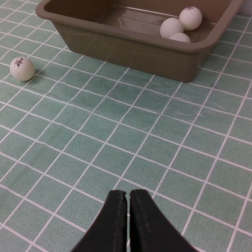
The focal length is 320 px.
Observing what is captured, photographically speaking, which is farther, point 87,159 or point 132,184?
point 87,159

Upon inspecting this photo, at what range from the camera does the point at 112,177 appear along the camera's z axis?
0.413m

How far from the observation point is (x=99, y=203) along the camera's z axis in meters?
0.390

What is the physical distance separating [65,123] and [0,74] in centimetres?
19.7

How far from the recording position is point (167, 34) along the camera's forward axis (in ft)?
1.846

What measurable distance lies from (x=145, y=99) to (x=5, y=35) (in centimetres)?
37.3

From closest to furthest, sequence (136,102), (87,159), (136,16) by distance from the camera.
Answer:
1. (87,159)
2. (136,102)
3. (136,16)

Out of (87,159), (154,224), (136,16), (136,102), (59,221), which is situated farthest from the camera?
(136,16)

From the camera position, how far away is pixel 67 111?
1.654 ft

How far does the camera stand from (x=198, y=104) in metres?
0.480

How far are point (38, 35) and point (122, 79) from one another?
0.246m

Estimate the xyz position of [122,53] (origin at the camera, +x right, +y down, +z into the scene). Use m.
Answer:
(-0.005, -0.118, 0.518)

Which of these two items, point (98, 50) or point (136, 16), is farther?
point (136, 16)

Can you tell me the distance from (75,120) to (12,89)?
152mm

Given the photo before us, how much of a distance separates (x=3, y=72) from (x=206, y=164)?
1.342ft

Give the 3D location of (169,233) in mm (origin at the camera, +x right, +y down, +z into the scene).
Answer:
(11, 28, 84)

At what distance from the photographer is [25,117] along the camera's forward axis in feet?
1.664

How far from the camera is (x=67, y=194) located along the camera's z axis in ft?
1.325

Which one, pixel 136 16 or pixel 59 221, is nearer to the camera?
pixel 59 221

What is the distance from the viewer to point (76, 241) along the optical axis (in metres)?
0.362

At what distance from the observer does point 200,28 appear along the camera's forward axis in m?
0.594

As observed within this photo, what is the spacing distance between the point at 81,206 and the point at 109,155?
81 mm

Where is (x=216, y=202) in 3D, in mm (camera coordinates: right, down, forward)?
(105, 90, 374)
